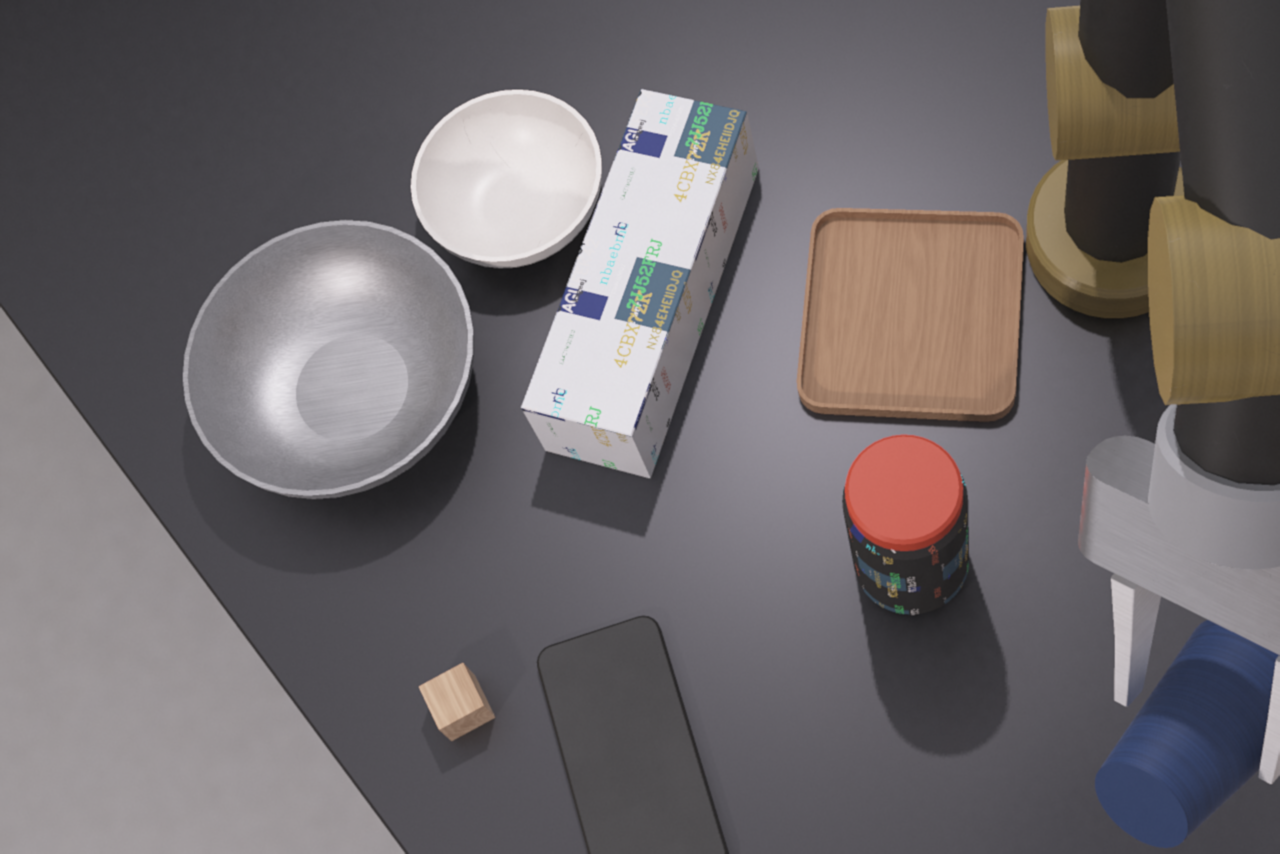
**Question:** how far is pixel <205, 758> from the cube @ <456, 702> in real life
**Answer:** ~934 mm

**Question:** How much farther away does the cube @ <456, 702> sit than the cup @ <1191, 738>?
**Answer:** ~245 mm

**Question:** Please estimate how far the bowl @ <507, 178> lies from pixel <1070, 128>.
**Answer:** ~411 mm

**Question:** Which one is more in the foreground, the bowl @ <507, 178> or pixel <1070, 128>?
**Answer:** pixel <1070, 128>

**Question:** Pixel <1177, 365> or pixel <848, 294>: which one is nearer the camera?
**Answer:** pixel <1177, 365>

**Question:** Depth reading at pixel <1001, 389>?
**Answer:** ~1160 mm

